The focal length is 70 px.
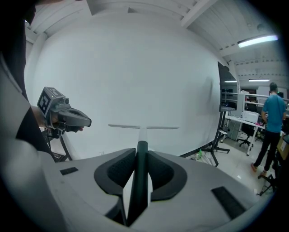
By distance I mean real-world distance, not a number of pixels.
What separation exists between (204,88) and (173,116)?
74.9 centimetres

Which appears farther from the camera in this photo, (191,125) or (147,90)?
(191,125)

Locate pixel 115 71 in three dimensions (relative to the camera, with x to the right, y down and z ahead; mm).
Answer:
(-324, -484, 641)

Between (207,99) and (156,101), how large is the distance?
3.205 ft

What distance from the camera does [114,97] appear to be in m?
0.696

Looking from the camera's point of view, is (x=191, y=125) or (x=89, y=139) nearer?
(x=89, y=139)

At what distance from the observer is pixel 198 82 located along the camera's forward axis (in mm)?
830

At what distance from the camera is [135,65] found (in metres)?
0.663

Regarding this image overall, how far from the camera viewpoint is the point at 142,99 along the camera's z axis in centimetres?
74.6

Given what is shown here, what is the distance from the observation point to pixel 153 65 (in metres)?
0.690

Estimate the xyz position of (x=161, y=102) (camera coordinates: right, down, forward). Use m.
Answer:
(0.202, -0.152, 0.786)

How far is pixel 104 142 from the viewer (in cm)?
76.2

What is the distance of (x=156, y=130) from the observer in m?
0.838

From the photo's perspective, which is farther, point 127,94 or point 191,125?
point 191,125

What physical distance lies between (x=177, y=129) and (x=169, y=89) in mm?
545

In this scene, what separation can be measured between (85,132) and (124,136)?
52.2 cm

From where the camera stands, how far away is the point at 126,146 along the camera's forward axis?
2.656 ft
